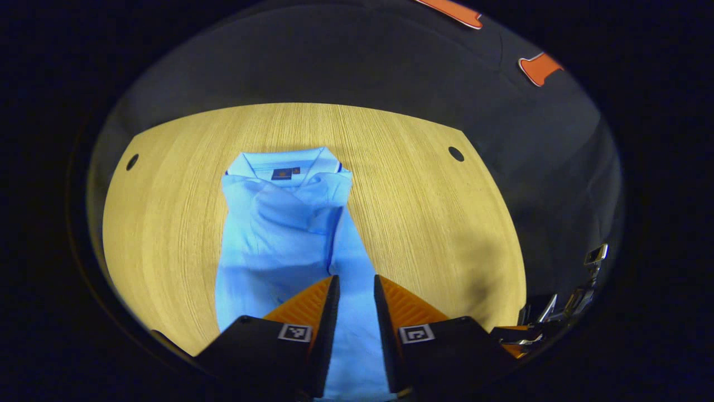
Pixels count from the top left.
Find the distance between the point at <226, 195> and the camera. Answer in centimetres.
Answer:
21.3 cm.
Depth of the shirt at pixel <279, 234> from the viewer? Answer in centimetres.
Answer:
21.2 cm.
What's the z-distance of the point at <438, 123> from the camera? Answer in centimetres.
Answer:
48.3 cm.
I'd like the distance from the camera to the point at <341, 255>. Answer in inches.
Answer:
8.6 in.
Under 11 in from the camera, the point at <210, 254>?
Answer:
Yes.
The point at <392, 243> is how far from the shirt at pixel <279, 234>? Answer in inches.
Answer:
6.3 in.
